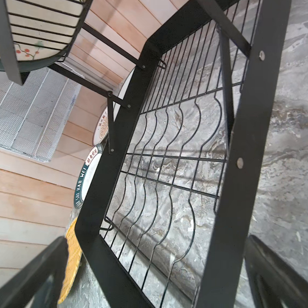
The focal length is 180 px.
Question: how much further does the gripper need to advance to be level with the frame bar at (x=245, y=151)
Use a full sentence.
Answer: Along the gripper's pointing direction, the frame bar at (x=245, y=151) lies ahead of the fingertips by 66 mm.

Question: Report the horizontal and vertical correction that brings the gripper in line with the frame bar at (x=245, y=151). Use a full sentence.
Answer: The in-plane displacement between the gripper axis and the frame bar at (x=245, y=151) amounts to 75 mm to the right and 15 mm up.

